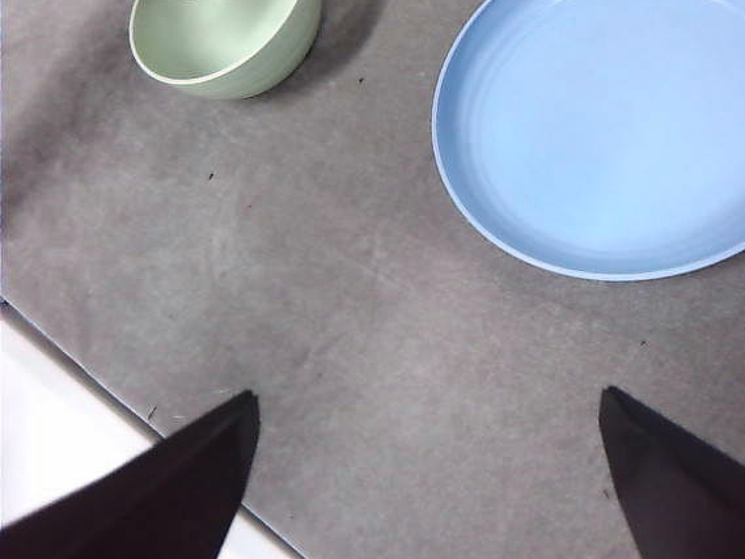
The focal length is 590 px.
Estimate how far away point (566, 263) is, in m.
0.29
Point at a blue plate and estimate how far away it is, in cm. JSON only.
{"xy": [635, 105], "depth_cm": 31.4}
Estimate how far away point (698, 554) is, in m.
0.09
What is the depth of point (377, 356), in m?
0.33
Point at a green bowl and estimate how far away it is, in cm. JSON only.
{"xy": [225, 42], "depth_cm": 43.7}
